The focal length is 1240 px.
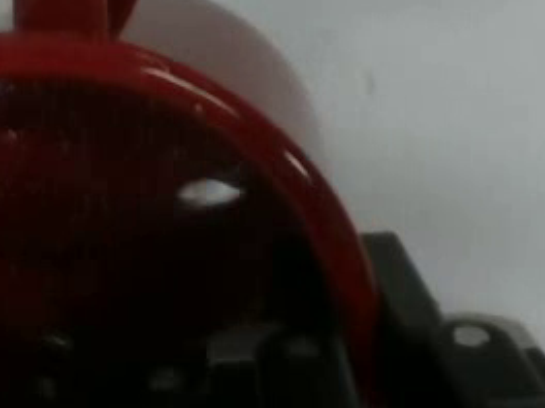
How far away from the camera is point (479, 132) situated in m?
0.243

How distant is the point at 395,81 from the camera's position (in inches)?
9.69

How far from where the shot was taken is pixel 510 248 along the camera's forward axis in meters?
0.241

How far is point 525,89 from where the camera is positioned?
242 millimetres

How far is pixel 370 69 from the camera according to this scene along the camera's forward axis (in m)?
0.247

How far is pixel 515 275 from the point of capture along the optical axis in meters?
0.240

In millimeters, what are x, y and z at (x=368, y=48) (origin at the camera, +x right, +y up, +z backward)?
(19, 31, -247)

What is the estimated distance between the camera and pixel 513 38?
24.2cm

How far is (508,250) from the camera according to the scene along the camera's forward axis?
0.241m

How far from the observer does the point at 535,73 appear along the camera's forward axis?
241mm

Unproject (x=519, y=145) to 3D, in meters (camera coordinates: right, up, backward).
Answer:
(0.046, 0.011, -0.241)
